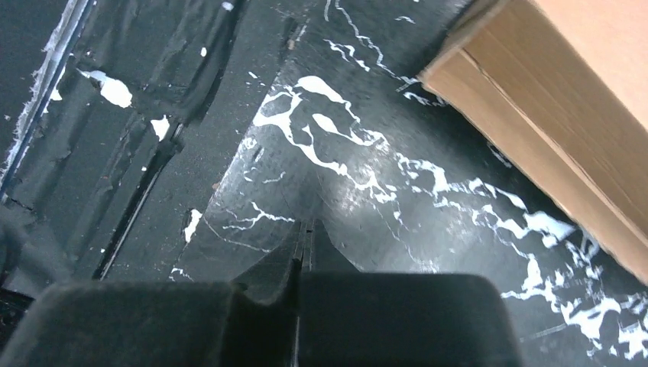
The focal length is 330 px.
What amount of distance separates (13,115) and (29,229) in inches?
2.46

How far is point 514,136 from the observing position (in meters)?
0.132

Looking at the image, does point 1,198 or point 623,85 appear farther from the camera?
point 1,198

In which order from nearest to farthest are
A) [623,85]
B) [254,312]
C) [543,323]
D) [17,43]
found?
[254,312]
[623,85]
[17,43]
[543,323]

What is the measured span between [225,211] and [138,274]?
0.212ft

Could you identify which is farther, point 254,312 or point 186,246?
point 186,246

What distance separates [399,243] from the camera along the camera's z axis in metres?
0.193

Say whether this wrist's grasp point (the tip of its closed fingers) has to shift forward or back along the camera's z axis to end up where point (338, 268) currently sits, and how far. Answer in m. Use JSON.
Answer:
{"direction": "back", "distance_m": 0.063}

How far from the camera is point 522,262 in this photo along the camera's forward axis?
0.198 m

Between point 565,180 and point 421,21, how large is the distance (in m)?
0.106

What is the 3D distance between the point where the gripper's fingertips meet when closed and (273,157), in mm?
52

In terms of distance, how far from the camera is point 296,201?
18.7 centimetres

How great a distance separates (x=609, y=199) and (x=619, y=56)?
58mm

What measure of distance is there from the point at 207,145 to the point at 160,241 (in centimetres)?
6.2

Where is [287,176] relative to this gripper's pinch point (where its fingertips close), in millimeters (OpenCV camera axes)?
(-13, -24, 36)

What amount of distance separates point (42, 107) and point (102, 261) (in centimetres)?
8.9

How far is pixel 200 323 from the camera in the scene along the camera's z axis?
0.100ft

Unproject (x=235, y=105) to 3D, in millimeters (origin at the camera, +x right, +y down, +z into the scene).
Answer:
(-49, -45, 181)

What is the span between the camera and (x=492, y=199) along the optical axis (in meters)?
0.192

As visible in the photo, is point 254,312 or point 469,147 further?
point 469,147

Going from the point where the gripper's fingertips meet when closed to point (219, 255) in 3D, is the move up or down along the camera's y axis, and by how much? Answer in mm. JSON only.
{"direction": "down", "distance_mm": 22}

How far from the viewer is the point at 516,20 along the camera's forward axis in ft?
0.397

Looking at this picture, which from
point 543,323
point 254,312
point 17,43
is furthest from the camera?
point 543,323

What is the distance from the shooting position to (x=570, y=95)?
0.414 feet

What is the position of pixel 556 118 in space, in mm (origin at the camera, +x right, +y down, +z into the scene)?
(93, -28, 132)

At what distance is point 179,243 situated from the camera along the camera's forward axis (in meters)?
0.190

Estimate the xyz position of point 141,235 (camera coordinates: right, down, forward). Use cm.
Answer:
(-10.5, 2.8, 18.9)
